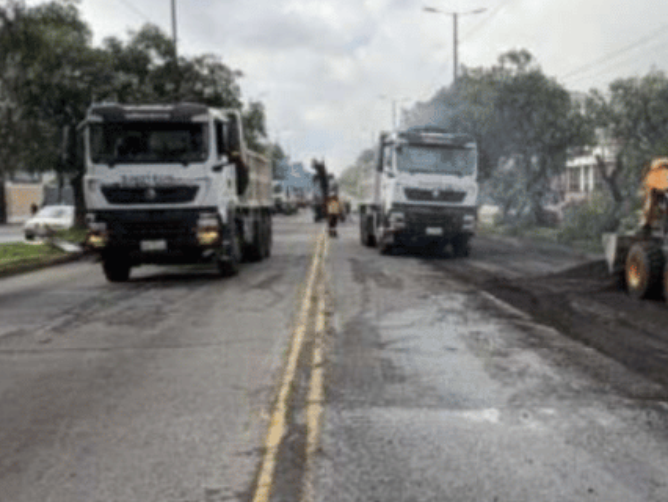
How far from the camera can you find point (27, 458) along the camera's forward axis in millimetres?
6015

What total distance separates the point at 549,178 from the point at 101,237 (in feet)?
111

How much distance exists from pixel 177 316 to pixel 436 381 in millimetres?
5864

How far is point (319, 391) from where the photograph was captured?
24.8ft

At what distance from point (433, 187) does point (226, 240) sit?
7.40 m

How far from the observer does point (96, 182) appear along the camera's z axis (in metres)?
17.0

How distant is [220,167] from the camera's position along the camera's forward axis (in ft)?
57.4

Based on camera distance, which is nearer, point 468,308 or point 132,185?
point 468,308

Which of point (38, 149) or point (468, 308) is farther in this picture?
point (38, 149)

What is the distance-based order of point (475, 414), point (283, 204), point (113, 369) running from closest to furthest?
1. point (475, 414)
2. point (113, 369)
3. point (283, 204)

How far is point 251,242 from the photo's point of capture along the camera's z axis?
21741 mm

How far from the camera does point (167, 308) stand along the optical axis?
13.9m

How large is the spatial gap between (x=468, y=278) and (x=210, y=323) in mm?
7245

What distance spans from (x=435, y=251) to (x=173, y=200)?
36.7 ft

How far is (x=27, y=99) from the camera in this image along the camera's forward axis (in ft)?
101

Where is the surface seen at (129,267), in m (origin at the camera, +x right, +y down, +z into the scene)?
(-3.86, 0.32, 18.15)

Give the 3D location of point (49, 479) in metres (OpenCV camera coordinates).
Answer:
(-1.63, 1.32, 5.55)

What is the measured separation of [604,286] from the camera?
15680 mm

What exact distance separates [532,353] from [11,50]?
13.7 metres

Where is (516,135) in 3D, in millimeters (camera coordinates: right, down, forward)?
(8967, -5666, 44624)

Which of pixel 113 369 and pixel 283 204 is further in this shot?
pixel 283 204

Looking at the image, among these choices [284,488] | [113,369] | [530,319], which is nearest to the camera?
[284,488]

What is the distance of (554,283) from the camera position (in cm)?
1658
